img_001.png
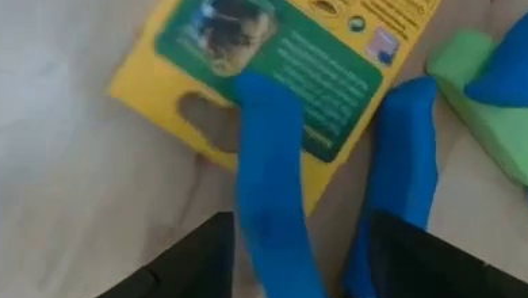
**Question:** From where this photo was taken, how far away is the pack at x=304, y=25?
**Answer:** 5.1 in

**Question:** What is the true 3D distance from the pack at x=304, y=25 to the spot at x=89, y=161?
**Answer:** 3.0 in

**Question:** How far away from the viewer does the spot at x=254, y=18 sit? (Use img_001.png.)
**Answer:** 5.0 in

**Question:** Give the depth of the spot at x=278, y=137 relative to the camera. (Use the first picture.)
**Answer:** 4.7 in

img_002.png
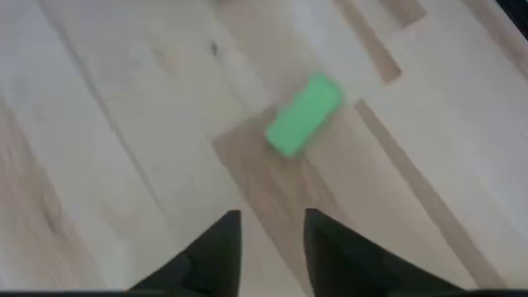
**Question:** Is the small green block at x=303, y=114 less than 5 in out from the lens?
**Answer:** No

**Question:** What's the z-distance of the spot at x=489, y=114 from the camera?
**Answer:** 9.2 in

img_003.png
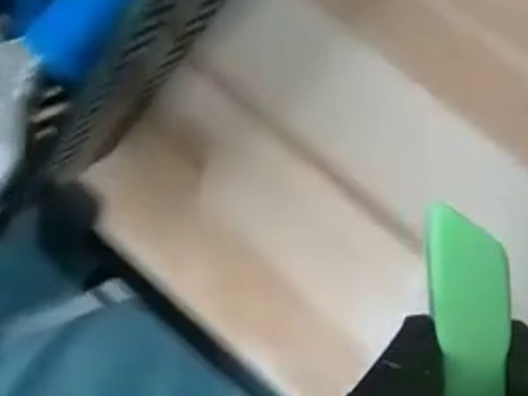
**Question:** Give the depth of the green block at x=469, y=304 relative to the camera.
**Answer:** 3.4 in

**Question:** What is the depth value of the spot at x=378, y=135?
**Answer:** 6.8 in

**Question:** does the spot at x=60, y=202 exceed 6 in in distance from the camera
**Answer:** Yes

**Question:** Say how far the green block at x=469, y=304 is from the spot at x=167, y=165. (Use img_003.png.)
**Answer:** 6.5 in

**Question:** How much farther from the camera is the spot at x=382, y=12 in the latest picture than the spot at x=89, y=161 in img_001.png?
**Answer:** 1.1 in

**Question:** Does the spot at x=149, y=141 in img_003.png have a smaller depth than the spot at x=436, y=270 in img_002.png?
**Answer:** No

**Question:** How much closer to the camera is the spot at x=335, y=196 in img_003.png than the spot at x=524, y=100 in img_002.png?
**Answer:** 2.0 in

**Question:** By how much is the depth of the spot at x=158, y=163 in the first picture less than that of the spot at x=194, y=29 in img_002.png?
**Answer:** 3.1 in

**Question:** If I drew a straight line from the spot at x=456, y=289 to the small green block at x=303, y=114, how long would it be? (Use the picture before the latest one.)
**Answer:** 5.8 in

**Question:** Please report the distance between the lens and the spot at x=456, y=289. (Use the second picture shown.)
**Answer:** 2.3 in

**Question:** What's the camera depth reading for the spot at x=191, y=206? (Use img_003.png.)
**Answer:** 9.4 in

